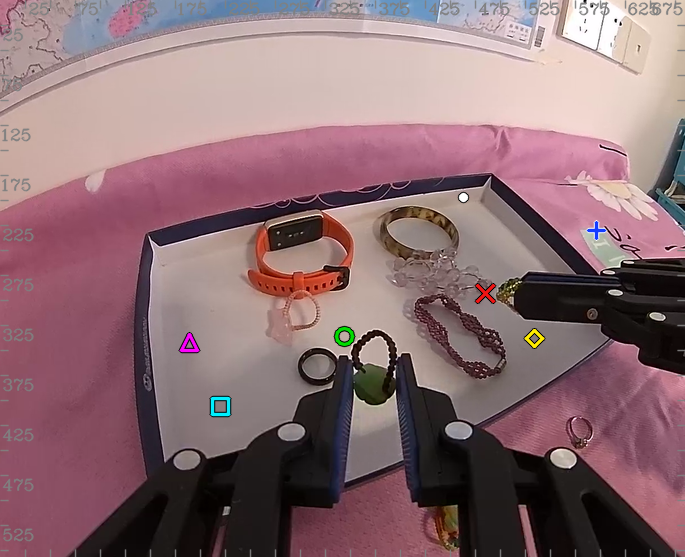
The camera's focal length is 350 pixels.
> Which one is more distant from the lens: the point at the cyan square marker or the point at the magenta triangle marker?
the point at the magenta triangle marker
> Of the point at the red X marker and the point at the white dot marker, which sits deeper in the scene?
the point at the white dot marker
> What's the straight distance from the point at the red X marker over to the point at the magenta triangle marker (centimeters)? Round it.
about 20cm
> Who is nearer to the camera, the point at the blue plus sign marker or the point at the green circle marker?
the point at the green circle marker
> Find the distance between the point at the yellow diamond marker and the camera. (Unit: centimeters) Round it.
about 20cm
